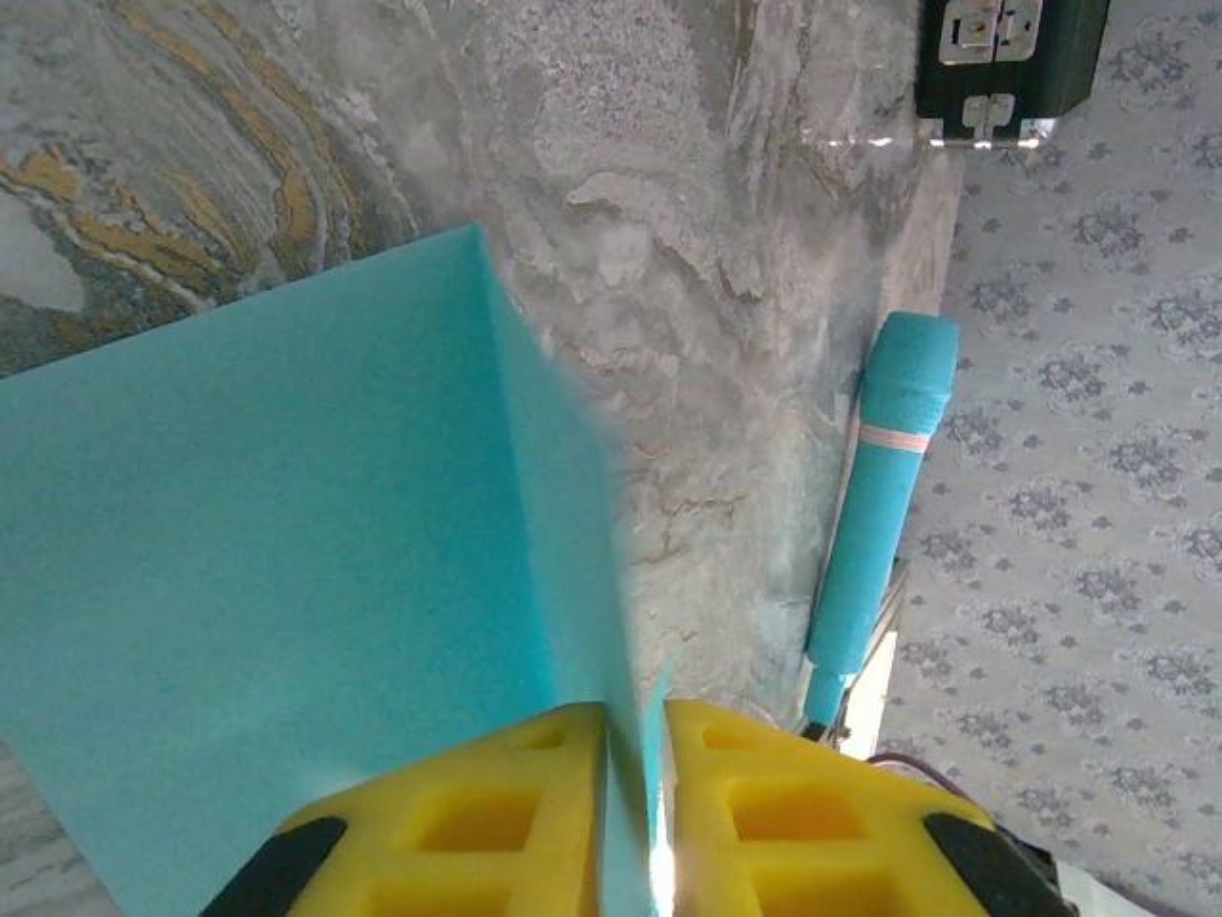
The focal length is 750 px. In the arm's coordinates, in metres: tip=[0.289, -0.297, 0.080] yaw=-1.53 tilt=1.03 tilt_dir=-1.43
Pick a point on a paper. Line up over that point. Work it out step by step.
Paper: pixel (289, 554)
Spot straight below the gripper: (315, 605)
Error right in the picture ≈ -0.003 m
Error up in the picture ≈ 0.011 m
Picture right, in the arm's axes = (cos(yaw), sin(yaw)) = (cos(-1.53), sin(-1.53)) = (0.041, -0.999)
Picture up, in the arm's axes = (-sin(yaw), cos(yaw)) = (0.999, 0.041)
Move = error right × picture right + error up × picture up = -0.003 × (0.041, -0.999) + 0.011 × (0.999, 0.041) = (0.011, 0.003) m
Goal = tip + move = (0.289, -0.297) + (0.011, 0.003) = (0.300, -0.294) m
Distance to move = √(0.011² + 0.003²) = 0.011 m
Lined up to begin with (within 0.02 m)? 0.011 < 0.02, so yes
